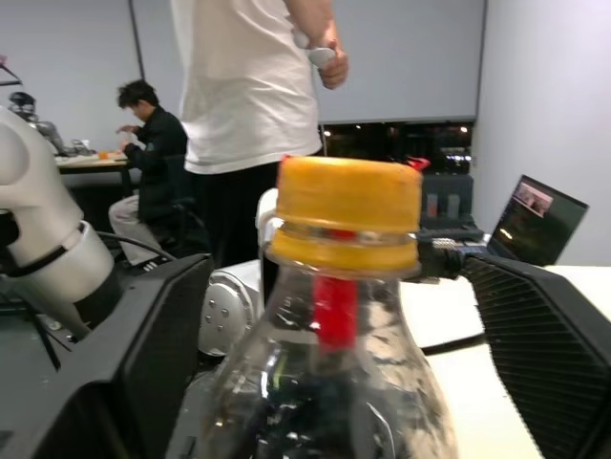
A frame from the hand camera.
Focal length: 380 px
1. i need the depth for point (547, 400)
69mm
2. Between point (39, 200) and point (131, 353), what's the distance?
261mm
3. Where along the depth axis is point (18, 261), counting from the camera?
269mm
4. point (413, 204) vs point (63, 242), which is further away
point (63, 242)
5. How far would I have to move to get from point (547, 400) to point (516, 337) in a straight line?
13mm
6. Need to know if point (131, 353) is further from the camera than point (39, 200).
no
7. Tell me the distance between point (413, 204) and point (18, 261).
296mm
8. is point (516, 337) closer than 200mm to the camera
yes
